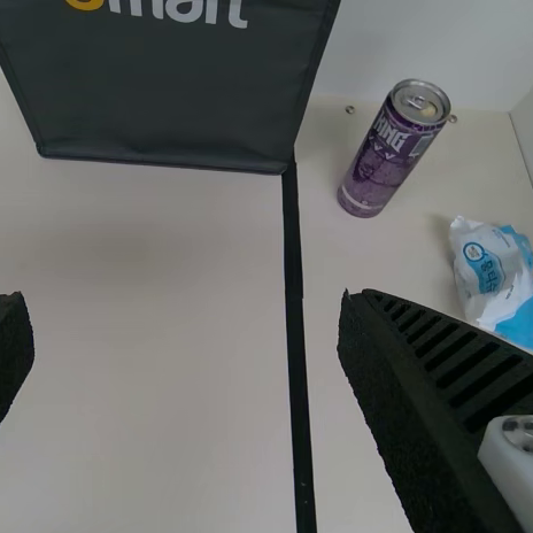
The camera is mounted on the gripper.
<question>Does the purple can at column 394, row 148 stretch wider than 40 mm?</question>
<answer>Yes</answer>
